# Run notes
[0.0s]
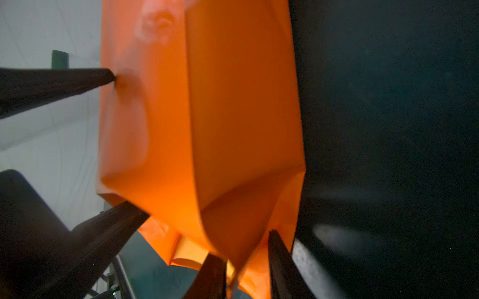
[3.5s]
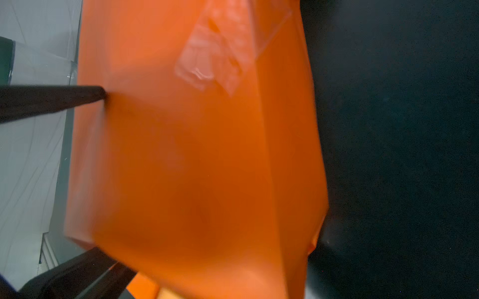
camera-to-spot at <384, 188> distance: 82 millimetres
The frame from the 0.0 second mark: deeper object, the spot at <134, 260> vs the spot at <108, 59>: the spot at <134, 260>
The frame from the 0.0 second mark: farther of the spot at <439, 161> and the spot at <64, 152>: the spot at <64, 152>
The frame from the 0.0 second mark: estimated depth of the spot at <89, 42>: 468 millimetres
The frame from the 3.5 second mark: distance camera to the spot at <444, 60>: 74 millimetres
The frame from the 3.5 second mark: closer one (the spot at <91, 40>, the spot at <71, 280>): the spot at <71, 280>
